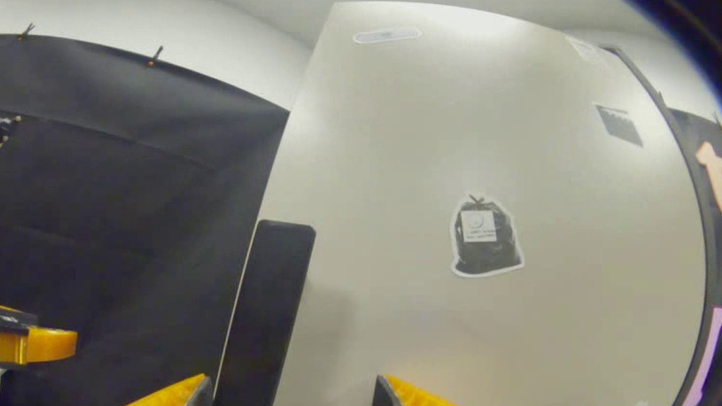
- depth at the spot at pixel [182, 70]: 1077 mm
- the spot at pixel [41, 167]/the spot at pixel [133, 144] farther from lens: The spot at pixel [133, 144]
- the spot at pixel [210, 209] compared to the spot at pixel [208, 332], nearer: The spot at pixel [208, 332]
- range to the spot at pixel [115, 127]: 866 mm
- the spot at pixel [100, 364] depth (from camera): 516 mm
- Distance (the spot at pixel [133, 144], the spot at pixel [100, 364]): 901 mm
